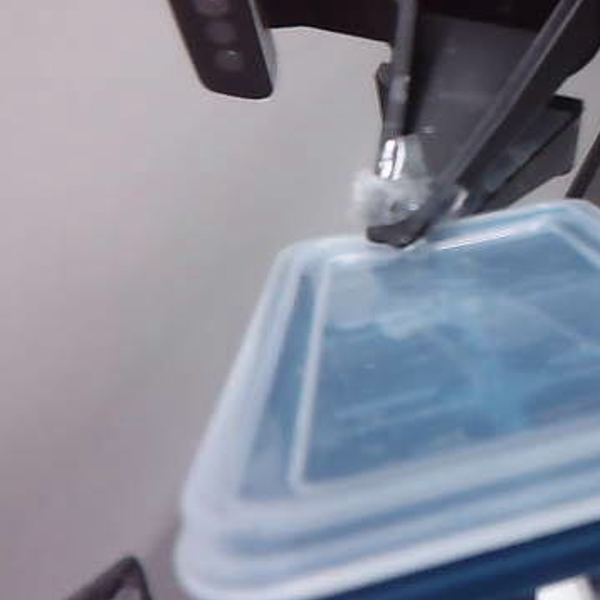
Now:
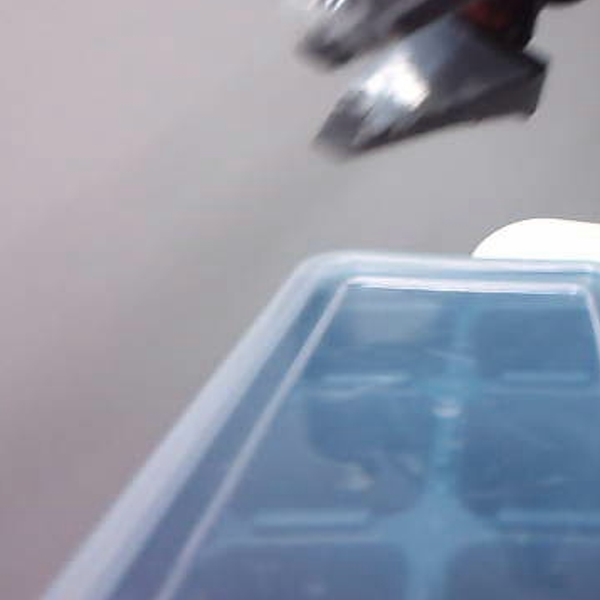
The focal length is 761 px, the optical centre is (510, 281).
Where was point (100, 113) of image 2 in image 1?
[38, 138]
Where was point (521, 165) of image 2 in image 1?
hidden
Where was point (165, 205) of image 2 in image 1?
[110, 226]
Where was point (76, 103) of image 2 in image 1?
[14, 129]
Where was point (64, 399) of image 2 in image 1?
[22, 425]
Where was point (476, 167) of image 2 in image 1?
hidden
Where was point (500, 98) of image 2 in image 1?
moved
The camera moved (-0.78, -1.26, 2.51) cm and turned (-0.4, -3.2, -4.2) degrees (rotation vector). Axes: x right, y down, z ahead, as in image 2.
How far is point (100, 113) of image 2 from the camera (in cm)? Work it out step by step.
In image 1: (38, 138)
Lens distortion: small
Corrected for the turn = (38, 138) rotated by (0.4, 3.2, 4.2) degrees = (106, 105)
Parallax in y = 105 - 113 = -8 px, too small to triangulate
Depth ≈ 69.1 cm
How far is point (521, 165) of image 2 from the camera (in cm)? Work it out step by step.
In image 1: hidden, so can't triangulate
Depth ≈ 134.1 cm
